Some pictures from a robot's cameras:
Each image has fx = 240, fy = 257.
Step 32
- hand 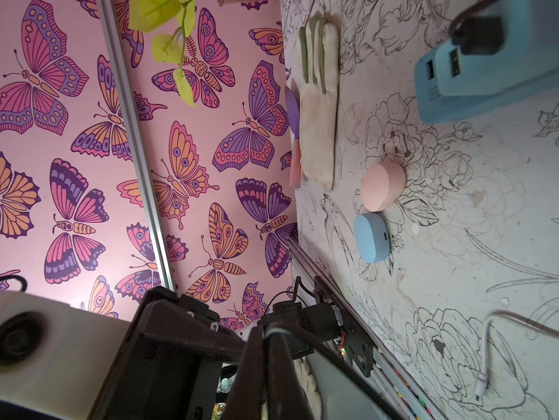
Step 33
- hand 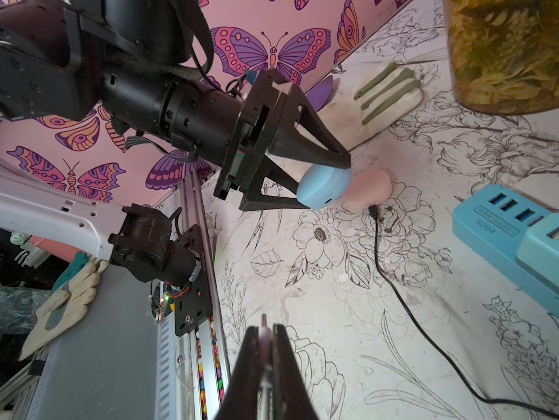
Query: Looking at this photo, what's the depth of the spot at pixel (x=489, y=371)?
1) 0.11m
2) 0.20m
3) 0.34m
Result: 2) 0.20m
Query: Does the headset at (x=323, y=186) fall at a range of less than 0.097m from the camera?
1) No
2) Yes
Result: 1) No
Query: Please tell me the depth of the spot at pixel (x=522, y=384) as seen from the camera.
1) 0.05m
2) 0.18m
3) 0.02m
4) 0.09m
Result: 2) 0.18m
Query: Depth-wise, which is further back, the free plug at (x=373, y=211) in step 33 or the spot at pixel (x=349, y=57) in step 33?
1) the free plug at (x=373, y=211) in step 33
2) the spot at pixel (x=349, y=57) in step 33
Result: 2) the spot at pixel (x=349, y=57) in step 33
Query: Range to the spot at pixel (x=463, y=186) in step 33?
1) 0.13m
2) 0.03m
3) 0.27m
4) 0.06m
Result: 3) 0.27m
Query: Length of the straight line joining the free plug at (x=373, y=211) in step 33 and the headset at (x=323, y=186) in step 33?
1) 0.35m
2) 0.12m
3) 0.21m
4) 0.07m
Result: 2) 0.12m
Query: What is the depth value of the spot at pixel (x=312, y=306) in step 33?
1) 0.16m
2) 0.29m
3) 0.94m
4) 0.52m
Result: 2) 0.29m
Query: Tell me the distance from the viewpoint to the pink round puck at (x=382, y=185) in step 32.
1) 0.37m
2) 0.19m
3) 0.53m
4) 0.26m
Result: 4) 0.26m
